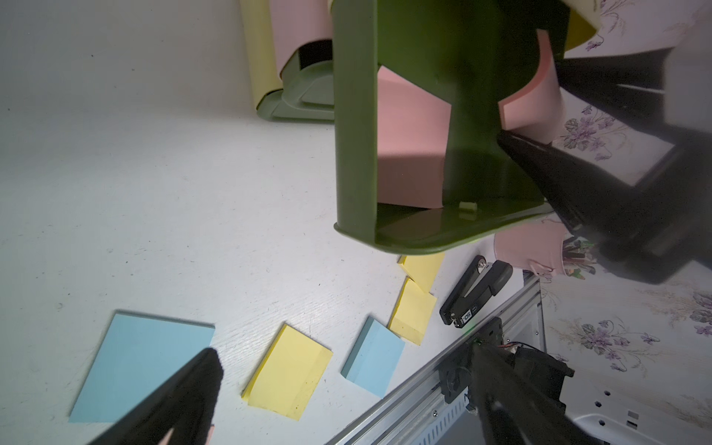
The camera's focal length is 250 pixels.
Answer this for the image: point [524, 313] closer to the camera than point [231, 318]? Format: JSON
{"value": false}

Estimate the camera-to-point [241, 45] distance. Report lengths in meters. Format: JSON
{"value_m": 0.253}

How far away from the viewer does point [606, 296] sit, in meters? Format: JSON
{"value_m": 0.570}

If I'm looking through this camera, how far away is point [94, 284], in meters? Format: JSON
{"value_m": 0.195}

